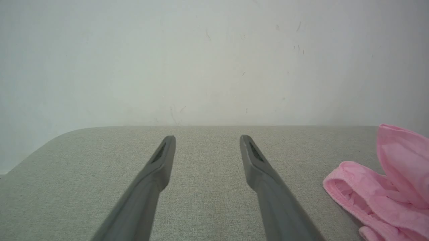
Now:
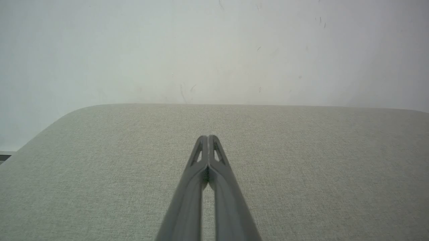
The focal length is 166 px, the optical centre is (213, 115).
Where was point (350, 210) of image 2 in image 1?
[329, 231]
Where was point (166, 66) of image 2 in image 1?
[156, 90]
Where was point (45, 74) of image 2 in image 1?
[34, 97]
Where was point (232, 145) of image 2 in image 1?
[219, 169]
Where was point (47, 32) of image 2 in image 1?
[39, 57]
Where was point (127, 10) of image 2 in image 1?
[119, 38]
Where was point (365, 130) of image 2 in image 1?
[343, 149]
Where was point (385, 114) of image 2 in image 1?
[363, 133]
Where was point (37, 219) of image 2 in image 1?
out of view
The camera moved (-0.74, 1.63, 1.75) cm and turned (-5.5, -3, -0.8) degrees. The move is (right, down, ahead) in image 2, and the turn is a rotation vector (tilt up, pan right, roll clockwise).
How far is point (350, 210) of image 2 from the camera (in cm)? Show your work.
Same point in image 1: (329, 231)
Lens distortion: too large to triangulate
Estimated depth ≈ 18.3 cm
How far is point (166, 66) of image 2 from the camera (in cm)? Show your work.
Same point in image 1: (156, 90)
Lens distortion: small
Corrected for the turn = (156, 90) rotated by (5.5, 3, 0.8) degrees = (165, 73)
Disparity in y = 73 - 66 = 7 px, too small to triangulate
Estimated depth ≈ 52.3 cm
